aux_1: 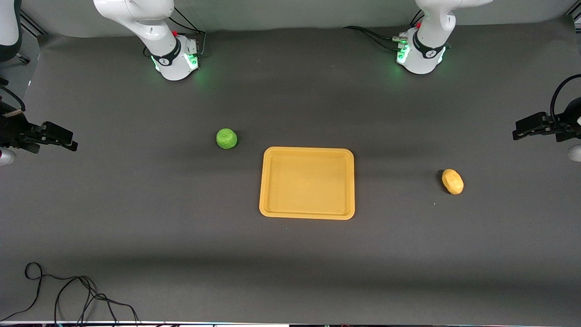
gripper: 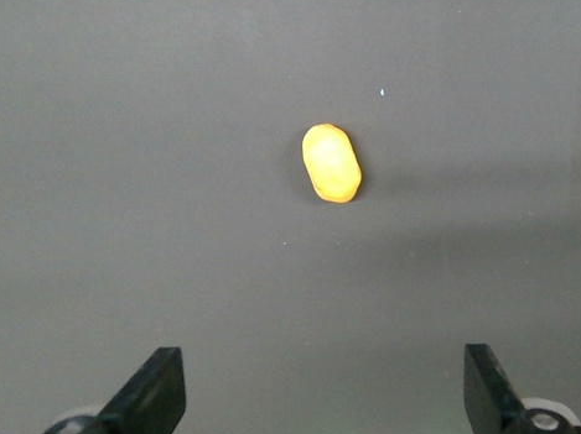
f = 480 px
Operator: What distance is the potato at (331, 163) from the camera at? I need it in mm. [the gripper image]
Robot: roughly 527 mm
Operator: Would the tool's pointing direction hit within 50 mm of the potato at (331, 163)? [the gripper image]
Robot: no
